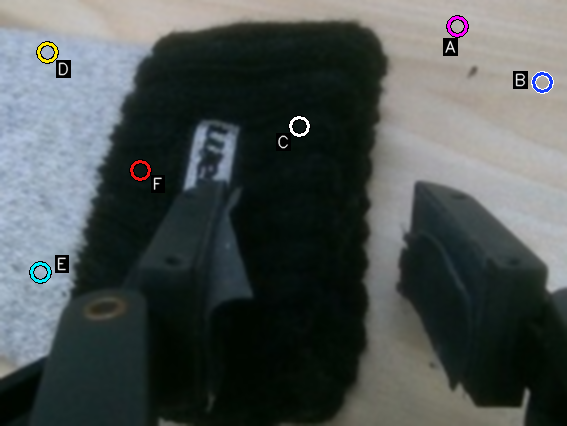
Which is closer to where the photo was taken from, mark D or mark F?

Mark F.

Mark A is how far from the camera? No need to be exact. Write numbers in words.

One hundred forty-four millimetres.

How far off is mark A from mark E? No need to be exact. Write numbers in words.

One hundred forty millimetres.

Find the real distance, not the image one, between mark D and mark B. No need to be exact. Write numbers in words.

One hundred fifty-three millimetres.

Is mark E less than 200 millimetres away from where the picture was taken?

Yes.

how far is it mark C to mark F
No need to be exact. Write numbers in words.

Forty-one millimetres.

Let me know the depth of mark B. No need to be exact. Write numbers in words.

One hundred thirty-five millimetres.

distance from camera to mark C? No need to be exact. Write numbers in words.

One hundred twenty-six millimetres.

